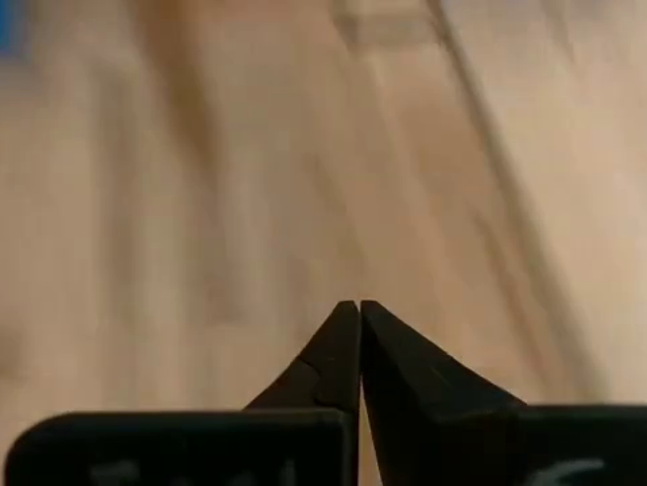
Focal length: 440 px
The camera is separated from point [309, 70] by 14.8 inches.
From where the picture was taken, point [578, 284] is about 12.7 inches away.
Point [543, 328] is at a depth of 12.1 inches.
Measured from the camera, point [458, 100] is 14.9 inches away.
